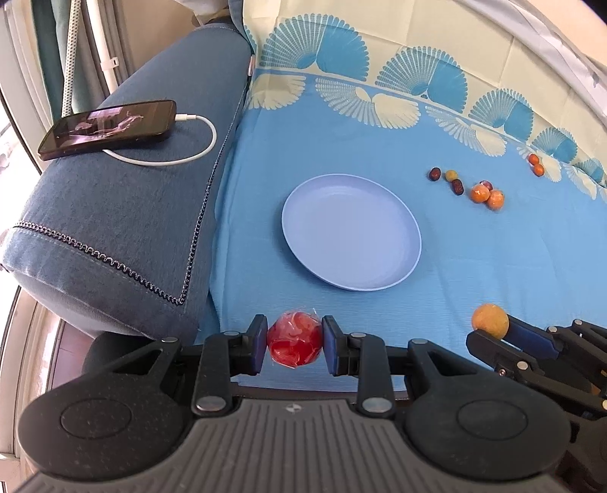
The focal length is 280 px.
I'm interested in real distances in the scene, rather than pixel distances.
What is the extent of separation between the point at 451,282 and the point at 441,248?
0.201ft

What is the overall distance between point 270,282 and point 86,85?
80.9cm

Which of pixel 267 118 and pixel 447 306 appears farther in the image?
pixel 267 118

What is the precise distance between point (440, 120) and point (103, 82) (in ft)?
3.23

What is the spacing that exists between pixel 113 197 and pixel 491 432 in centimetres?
28.1

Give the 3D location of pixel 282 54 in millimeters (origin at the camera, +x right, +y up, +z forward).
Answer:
(-31, 471, 548)

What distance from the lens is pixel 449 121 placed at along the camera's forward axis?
62.3 centimetres

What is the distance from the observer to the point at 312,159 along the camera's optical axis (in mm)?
484

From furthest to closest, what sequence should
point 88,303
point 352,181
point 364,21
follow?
point 364,21 > point 352,181 > point 88,303

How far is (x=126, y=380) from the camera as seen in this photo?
62 millimetres

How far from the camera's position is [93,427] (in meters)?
0.04

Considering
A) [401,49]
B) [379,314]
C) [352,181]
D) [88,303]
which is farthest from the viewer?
[401,49]

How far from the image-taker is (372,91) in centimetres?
61.9

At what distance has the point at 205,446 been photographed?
0.04m

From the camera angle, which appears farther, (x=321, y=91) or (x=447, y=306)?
(x=321, y=91)

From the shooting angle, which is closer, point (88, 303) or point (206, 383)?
point (206, 383)

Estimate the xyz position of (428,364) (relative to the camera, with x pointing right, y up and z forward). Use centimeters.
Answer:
(4.2, -3.5, 7.8)

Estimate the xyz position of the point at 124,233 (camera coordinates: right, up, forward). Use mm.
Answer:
(-145, 17, 208)

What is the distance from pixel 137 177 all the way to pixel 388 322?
0.33 metres

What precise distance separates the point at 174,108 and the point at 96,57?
653 mm

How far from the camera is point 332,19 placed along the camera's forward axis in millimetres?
487

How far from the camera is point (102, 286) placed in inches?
7.12

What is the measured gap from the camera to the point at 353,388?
0.961 ft
